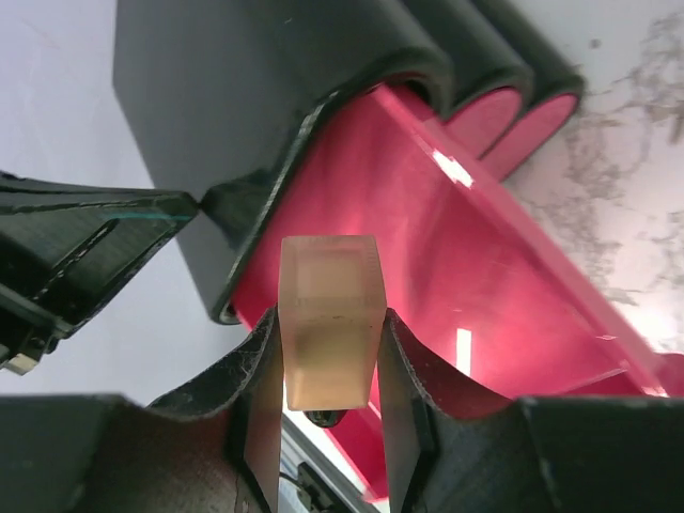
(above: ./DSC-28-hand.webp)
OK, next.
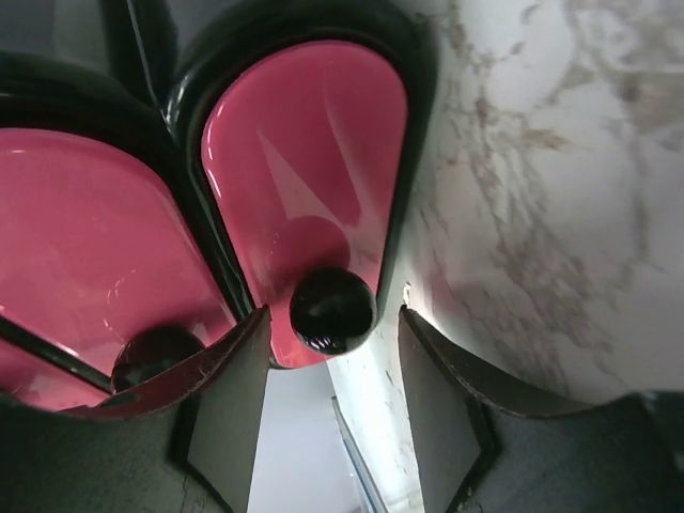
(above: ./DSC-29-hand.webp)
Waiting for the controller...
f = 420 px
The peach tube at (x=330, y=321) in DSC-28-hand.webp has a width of 0.030 meters.
